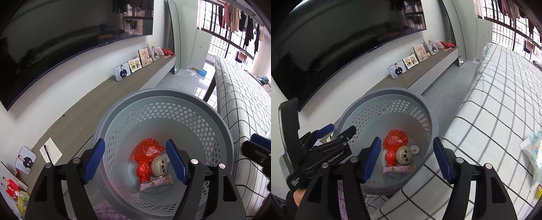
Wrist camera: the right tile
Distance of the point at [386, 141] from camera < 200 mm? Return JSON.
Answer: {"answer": false}
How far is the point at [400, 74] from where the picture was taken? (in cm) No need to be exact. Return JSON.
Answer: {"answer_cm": 92}
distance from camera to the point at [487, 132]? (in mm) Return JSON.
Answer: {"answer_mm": 128}
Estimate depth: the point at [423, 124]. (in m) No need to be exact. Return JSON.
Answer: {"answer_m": 0.28}
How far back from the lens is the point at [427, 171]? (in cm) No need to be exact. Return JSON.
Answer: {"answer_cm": 12}
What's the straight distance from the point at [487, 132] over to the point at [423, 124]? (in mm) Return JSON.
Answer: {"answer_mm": 173}
